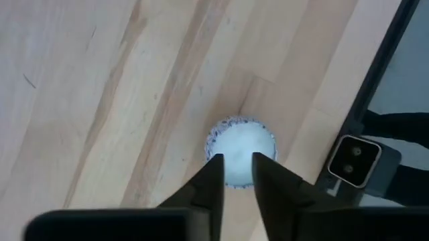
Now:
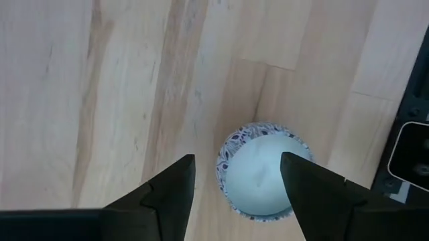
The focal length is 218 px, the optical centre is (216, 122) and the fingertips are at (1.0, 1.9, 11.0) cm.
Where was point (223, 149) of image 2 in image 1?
[214, 130]
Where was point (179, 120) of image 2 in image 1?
[182, 104]
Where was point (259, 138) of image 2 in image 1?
[241, 125]
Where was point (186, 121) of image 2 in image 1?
[187, 106]
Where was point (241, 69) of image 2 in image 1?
[235, 75]
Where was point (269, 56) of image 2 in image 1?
[256, 69]
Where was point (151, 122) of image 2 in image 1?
[160, 102]
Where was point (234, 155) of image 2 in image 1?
[222, 134]
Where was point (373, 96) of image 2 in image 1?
[326, 113]
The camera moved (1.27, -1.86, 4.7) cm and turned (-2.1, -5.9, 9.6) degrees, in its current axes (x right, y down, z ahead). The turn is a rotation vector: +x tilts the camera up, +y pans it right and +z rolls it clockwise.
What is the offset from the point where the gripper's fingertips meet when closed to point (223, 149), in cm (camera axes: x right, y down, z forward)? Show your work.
Same point in image 1: (214, 130)
Lens distortion: small
Without the rotation = (214, 130) rotated by (2.1, 5.9, -9.6) degrees = (237, 120)
Shift in y = 120 - 149 = -29 px
Pixels from centre = 120 - 122 = -2 px
Depth = (focal length * move down - pixels from centre * move ahead) / shift = (218 * (-1.86) - (-2) * 4.7) / (-29) = (-405.48 - (-9.4)) / (-29) = -396.08 / (-29) = 13.7 cm
Right of the camera = (x - centre x) * depth / focal length = (223 - 216) * 13.7 / 218 = 0.4 cm
Down from the camera = (y - centre y) * depth / focal length = (149 - 122) * 13.7 / 218 = 1.7 cm
From the fingertips = (right, down, depth) - fingertips = (0.4, 1.7, 13.7) - (1.0, 1.9, 11.0) = (-0.6, -0.2, 2.7) cm
Between the fingers? no
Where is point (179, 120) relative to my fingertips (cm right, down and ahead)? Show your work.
Same point in image 1: (182, 104)
Lens distortion: small
Without the rotation = (182, 104) rotated by (2.1, 5.9, -9.6) degrees = (201, 100)
Shift in x = 201 - 179 = 22 px
Pixels from centre = 201 - 216 = -15 px
Depth = (focal length * move right - pixels from centre * move ahead) / shift = (218 * 1.27 - (-15) * 4.7) / 22 = (276.86 - (-70.5)) / 22 = 347.36 / 22 = 15.8 cm
Right of the camera = (x - centre x) * depth / focal length = (179 - 216) * 15.8 / 218 = -2.7 cm
Down from the camera = (y - centre y) * depth / focal length = (120 - 122) * 15.8 / 218 = -0.1 cm
From the fingertips = (right, down, depth) - fingertips = (-2.7, -0.1, 15.8) - (1.0, 1.9, 11.0) = (-3.7, -2.0, 4.8) cm
Between the fingers? no
